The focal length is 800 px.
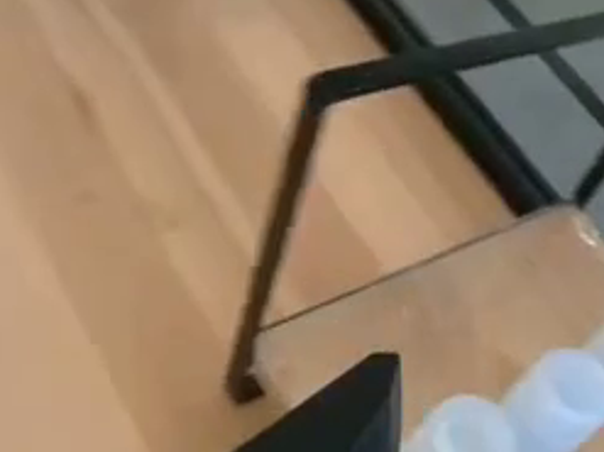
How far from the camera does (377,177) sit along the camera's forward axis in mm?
455

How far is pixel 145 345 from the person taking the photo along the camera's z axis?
364mm

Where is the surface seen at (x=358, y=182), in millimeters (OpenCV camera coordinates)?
(33, -25, 450)

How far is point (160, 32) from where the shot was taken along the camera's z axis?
1.606 ft

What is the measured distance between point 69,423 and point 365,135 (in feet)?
0.755

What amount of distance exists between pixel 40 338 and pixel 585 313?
24.3 cm

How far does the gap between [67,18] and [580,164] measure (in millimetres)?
1493

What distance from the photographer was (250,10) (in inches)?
20.43

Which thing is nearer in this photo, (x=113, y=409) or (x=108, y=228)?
(x=113, y=409)

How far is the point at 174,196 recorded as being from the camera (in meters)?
0.418

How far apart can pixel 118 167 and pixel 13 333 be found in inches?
4.05

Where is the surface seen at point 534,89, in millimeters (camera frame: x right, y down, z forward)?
(569, -338, 1901)

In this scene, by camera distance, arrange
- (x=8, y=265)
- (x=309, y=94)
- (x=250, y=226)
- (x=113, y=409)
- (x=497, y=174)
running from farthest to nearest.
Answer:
1. (x=497, y=174)
2. (x=250, y=226)
3. (x=8, y=265)
4. (x=113, y=409)
5. (x=309, y=94)

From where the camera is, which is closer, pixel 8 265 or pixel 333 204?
pixel 8 265

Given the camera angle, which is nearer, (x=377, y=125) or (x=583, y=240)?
(x=583, y=240)

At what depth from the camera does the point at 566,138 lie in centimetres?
181.1

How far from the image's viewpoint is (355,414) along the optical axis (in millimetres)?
89

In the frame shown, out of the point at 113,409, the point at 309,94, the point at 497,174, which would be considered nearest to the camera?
the point at 309,94

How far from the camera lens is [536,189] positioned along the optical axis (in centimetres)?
45.3

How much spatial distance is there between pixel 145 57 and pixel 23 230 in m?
0.134

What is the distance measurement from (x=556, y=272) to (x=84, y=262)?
221 millimetres

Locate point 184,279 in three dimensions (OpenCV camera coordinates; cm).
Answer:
(-5.2, 2.6, 38.9)

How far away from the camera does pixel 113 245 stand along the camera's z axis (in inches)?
15.45
